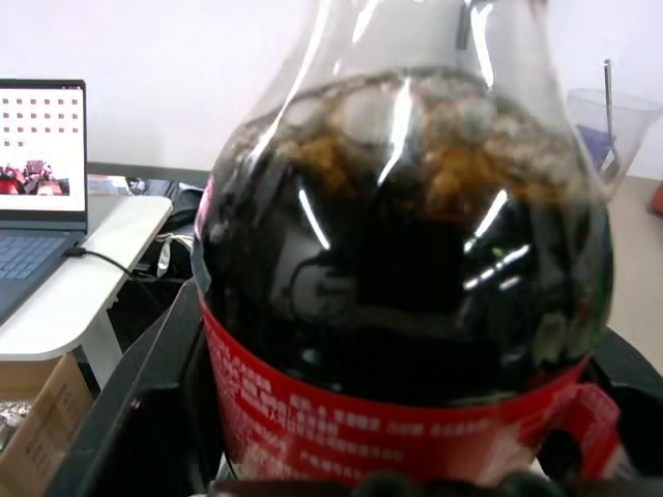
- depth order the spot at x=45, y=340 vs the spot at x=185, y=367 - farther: The spot at x=45, y=340
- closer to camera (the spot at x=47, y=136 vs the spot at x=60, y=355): The spot at x=60, y=355
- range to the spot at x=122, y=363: 0.06 m
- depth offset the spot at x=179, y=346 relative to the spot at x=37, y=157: -0.58 m
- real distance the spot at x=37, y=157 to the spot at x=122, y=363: 0.74 m
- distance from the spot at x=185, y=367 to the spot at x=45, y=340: 0.54 m
